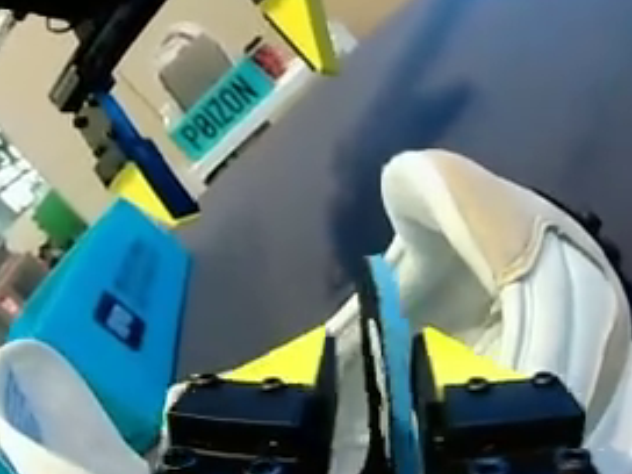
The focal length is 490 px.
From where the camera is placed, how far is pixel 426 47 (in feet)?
1.942

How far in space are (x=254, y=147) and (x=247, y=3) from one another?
1.307 meters

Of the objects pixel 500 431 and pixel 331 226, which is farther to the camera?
pixel 331 226

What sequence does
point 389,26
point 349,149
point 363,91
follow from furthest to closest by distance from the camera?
point 389,26
point 363,91
point 349,149

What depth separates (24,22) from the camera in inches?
79.59

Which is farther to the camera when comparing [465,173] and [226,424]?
[465,173]

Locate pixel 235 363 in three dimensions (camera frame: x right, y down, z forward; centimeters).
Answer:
(-6.7, 10.5, 39.4)

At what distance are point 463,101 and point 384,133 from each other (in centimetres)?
10.7

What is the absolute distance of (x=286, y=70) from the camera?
1.697 m

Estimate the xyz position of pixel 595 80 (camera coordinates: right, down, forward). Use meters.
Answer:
(0.190, -0.101, 0.283)

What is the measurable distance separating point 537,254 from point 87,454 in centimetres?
13.0

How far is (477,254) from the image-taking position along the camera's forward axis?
4.21 inches

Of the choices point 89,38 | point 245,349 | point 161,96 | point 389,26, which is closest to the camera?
point 89,38

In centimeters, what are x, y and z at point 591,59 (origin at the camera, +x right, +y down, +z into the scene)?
(20.1, -12.5, 30.1)

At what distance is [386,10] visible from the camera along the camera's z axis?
191.5 cm

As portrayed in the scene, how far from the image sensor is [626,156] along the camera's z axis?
0.222 m

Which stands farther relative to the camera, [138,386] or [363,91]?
[363,91]

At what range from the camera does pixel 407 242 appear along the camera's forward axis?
0.488 ft

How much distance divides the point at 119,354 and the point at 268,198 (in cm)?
29.5

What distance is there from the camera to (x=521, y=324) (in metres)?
0.103

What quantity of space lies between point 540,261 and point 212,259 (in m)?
0.559

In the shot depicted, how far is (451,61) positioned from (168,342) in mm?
433

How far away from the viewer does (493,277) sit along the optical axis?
0.105 metres
